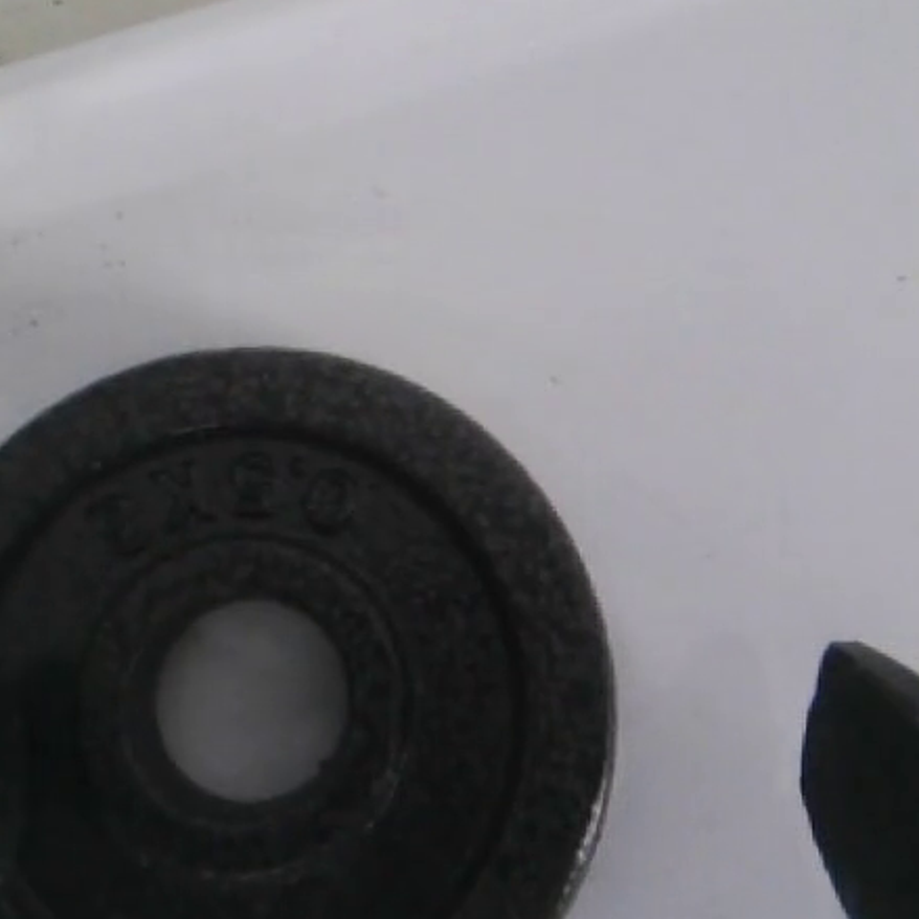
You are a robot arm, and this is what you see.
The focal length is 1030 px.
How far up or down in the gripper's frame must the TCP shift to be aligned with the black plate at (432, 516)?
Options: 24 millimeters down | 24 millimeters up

24 millimeters up

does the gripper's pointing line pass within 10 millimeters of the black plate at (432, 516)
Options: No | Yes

No

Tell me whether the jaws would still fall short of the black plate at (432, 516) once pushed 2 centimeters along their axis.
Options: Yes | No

No

